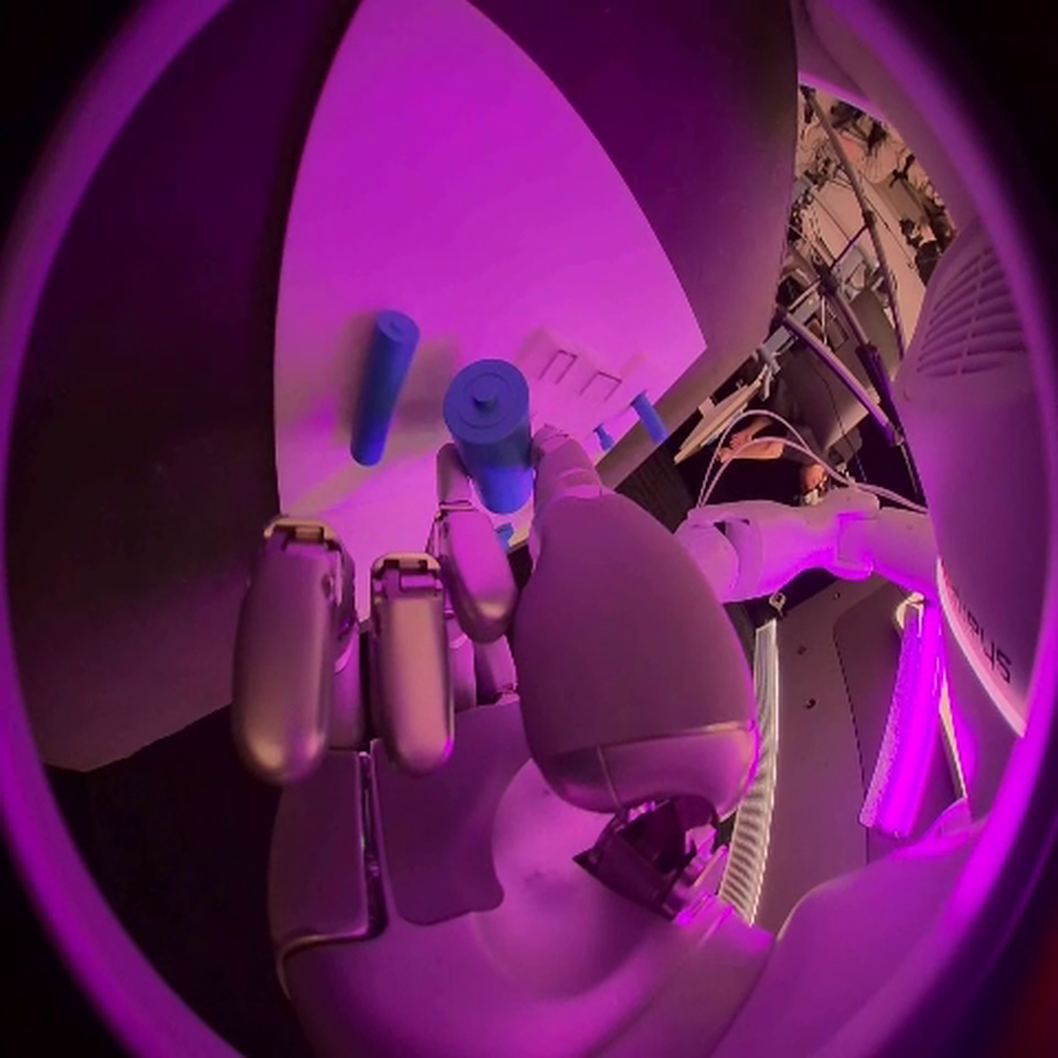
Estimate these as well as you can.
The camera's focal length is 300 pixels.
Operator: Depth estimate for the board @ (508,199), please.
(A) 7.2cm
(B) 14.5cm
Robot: (A) 7.2cm
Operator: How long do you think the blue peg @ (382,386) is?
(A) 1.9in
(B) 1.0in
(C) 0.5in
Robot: (A) 1.9in
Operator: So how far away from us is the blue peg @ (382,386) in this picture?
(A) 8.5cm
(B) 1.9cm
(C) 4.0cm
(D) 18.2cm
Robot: (A) 8.5cm
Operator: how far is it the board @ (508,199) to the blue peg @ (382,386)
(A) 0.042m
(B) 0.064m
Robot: (B) 0.064m
